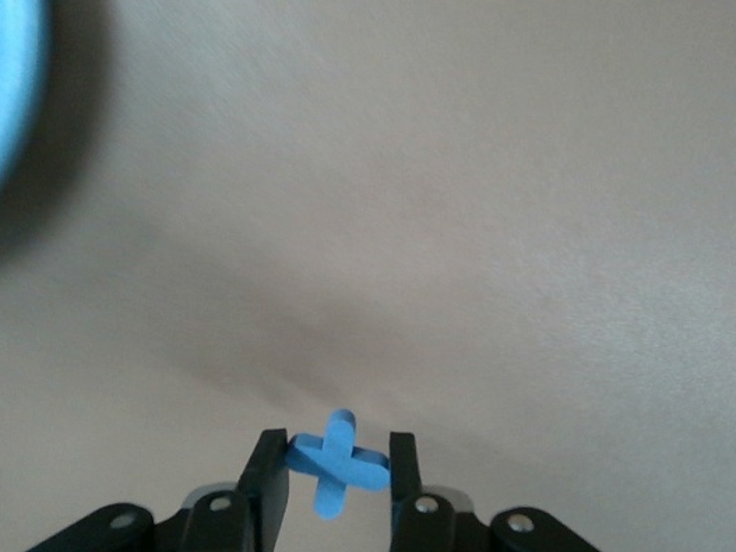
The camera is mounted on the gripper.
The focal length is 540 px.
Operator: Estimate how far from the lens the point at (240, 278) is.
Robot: Looks like 20.0 centimeters.
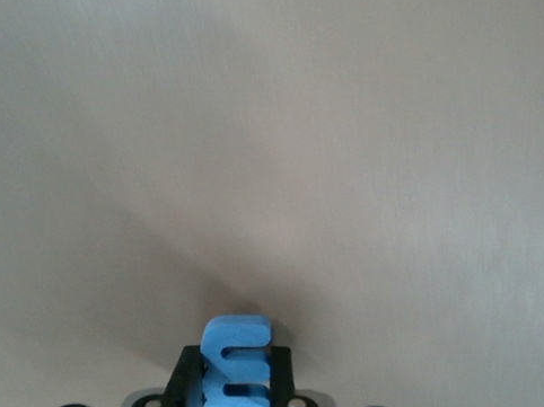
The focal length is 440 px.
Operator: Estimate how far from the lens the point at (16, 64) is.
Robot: Looks like 14.8 centimeters.
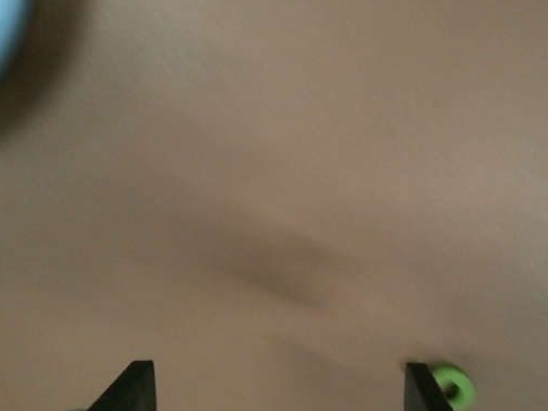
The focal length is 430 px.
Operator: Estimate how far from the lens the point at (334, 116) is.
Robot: Looks like 20.1 centimeters.
